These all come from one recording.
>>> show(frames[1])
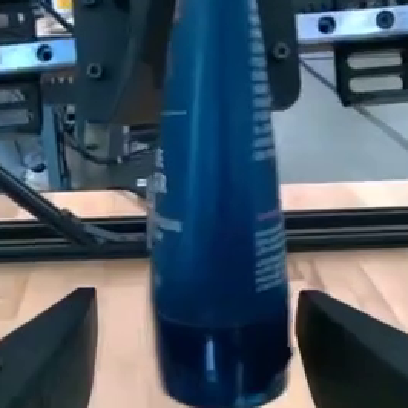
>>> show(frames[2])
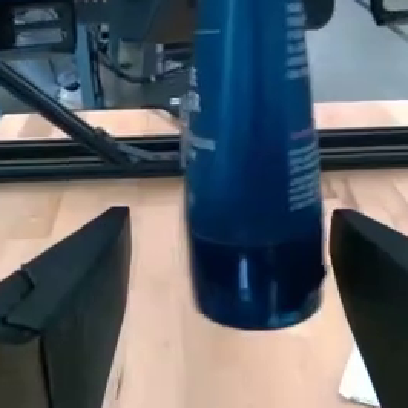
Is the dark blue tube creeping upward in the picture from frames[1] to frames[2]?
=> yes
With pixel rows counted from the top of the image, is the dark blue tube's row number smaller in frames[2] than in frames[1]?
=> yes
